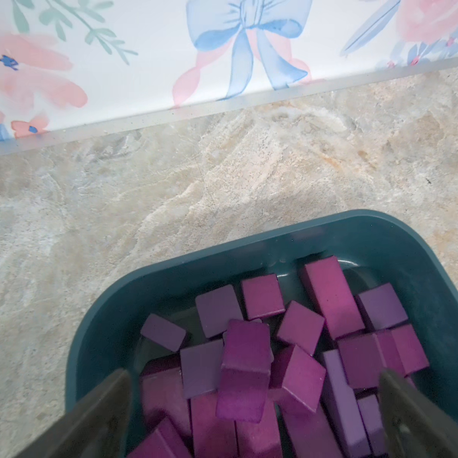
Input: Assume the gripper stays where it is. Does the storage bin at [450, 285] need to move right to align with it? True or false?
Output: False.
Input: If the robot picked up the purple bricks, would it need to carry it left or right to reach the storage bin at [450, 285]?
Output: Right.
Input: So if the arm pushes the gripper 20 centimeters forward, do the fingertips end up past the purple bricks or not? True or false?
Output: True.
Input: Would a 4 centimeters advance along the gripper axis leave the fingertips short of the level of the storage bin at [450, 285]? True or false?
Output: True.
